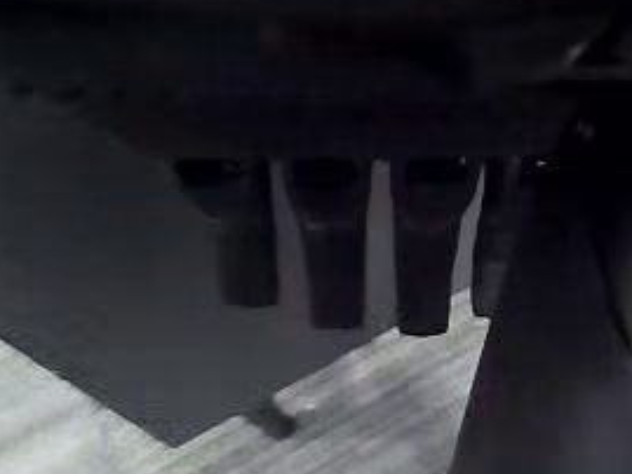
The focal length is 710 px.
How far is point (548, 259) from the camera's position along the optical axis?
0.056 m

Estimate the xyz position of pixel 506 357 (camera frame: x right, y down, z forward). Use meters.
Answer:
(0.017, 0.011, 0.061)

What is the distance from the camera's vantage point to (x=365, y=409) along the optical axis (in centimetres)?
67.9

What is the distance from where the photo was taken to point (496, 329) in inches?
2.47

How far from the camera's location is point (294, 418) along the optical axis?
68.3 centimetres

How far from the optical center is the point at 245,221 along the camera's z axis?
0.440 feet

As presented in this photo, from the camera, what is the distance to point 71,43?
5.6 centimetres

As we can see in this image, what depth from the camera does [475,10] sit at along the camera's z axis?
1.94 inches

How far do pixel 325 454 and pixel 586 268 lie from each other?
644mm

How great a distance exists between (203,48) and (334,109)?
0.012 metres

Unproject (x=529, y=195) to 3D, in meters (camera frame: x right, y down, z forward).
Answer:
(0.019, -0.004, 0.064)

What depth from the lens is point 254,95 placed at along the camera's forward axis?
6.2 centimetres

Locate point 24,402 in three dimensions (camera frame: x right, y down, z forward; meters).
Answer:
(-0.276, 0.162, 0.724)

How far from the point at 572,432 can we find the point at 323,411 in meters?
0.649

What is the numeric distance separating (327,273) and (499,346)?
8.3 cm

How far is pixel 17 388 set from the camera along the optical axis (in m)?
0.732
